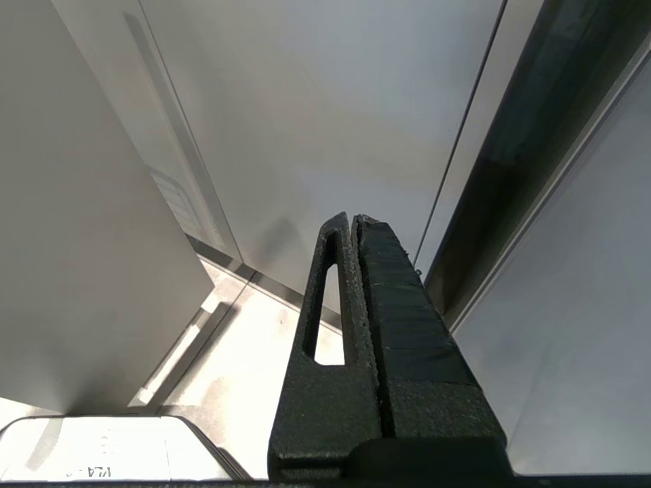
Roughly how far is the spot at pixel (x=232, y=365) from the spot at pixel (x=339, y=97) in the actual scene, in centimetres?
66.6

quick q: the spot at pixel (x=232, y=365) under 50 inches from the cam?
Yes

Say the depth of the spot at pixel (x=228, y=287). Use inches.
37.4

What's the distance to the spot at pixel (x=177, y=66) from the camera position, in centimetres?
44.2

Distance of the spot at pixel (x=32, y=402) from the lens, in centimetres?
55.6

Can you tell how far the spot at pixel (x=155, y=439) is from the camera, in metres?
0.573

